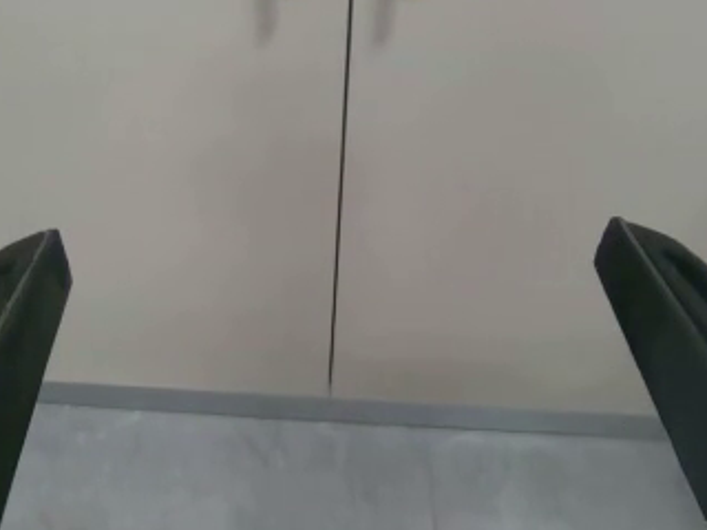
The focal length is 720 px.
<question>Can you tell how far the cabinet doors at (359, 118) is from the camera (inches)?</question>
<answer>21.4</answer>
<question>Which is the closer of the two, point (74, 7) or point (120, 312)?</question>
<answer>point (74, 7)</answer>
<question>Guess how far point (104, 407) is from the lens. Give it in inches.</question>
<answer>33.4</answer>
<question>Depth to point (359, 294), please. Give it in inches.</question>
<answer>26.1</answer>
